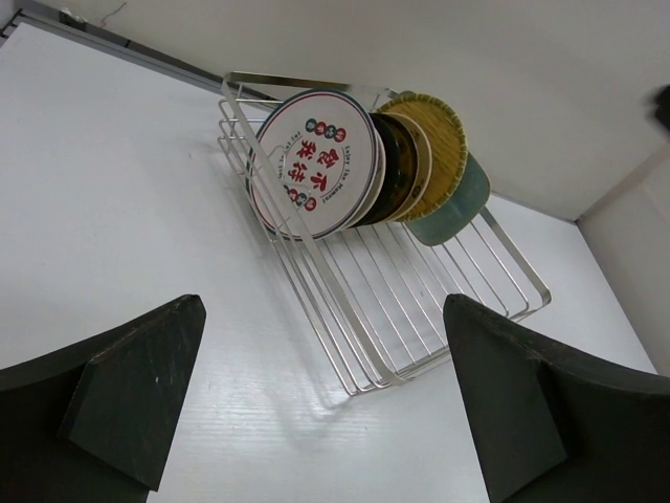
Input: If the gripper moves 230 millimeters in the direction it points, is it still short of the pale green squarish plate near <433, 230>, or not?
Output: yes
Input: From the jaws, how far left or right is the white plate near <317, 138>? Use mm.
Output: Roughly 17 millimeters left.
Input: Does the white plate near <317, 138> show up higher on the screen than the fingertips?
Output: Yes.
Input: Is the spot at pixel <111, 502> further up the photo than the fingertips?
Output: No.
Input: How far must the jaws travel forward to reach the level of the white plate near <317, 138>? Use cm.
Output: About 32.5 centimeters, forward only.
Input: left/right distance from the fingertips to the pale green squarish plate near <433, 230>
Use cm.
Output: Roughly 14.0 centimeters right for the pale green squarish plate near <433, 230>.
